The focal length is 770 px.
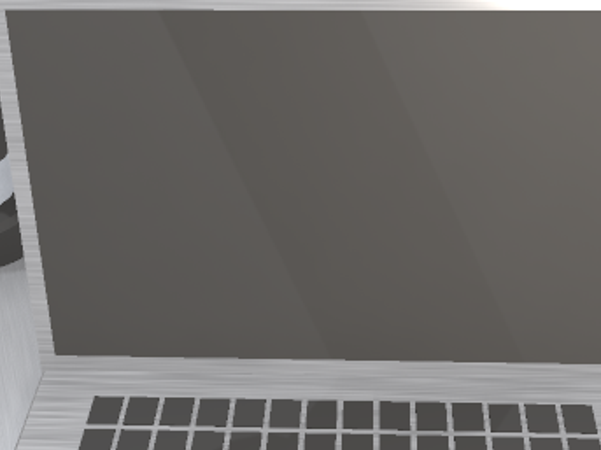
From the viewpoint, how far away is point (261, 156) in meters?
0.378

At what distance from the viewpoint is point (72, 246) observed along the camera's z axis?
405mm

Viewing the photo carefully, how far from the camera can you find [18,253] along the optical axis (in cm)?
50.1

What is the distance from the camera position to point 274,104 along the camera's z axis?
0.368 metres

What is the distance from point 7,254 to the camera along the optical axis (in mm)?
497

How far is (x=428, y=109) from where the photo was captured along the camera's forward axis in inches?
14.23

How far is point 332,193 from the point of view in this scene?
381 millimetres

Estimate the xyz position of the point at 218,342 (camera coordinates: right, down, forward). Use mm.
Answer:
(-44, 63, 418)

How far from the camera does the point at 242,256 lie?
398mm

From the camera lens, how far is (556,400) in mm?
400
